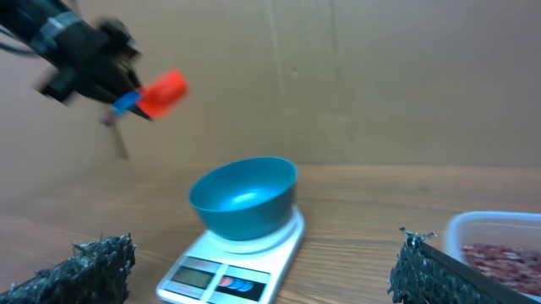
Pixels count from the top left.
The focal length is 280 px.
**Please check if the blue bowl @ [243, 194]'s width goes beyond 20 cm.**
Nope

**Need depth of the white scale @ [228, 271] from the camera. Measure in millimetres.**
The depth is 354 mm.

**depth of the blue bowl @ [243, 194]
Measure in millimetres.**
I'd estimate 483 mm.

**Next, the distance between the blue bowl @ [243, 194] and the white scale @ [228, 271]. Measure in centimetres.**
roughly 15 cm

